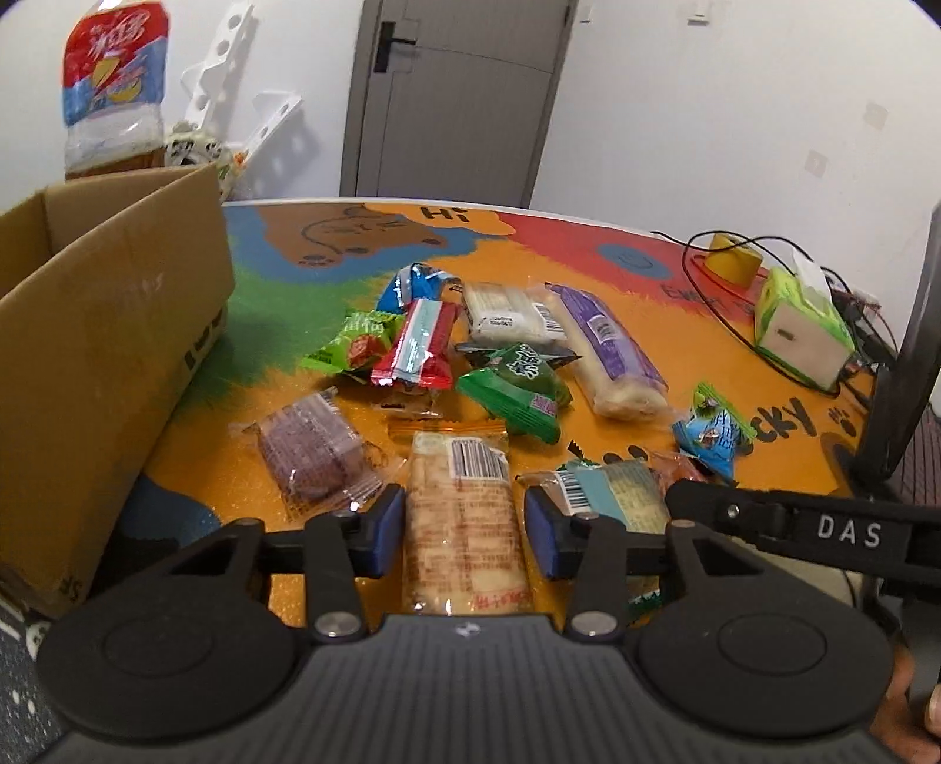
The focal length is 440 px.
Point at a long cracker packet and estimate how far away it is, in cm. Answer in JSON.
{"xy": [462, 518], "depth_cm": 13.7}
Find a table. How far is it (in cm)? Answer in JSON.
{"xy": [647, 277], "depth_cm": 42.4}
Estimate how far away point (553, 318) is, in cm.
25.0
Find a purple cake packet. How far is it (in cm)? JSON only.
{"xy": [309, 453], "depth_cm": 15.2}
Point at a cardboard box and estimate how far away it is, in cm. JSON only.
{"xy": [112, 329], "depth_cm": 11.4}
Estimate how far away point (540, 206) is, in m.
1.829
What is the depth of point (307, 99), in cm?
136.9
